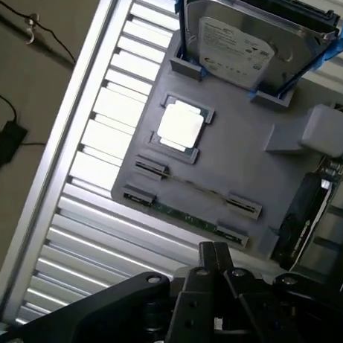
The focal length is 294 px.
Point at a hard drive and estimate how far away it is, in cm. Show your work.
Location: (251, 41)
Edge pixels: (184, 9), (315, 60)
Size in the image = √((315 - 184)² + (60 - 9)²) = 141 px
True size ≈ 9.9 cm
Depth = focal length · true size / size in the image = 294 · 9.9 / 141 = 20.6 cm
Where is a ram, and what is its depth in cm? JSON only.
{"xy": [184, 212], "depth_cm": 33.3}
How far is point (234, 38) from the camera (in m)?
0.22
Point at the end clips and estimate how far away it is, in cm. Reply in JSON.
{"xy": [241, 206], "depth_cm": 31.3}
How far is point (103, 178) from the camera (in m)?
0.34
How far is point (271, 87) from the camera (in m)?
0.29
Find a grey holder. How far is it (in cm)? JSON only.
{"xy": [251, 150], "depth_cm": 32.7}
